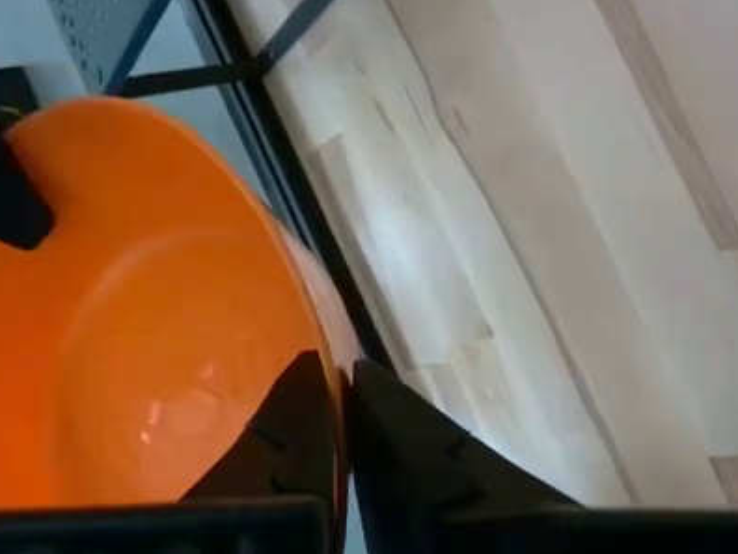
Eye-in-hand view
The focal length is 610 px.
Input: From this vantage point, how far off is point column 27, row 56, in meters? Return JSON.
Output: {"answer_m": 2.762}
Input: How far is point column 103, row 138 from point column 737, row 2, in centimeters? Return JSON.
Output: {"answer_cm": 24.7}
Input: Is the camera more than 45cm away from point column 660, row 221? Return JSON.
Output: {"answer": false}
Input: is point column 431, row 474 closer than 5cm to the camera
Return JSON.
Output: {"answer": false}
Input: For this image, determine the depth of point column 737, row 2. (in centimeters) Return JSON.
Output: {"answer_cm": 25.1}
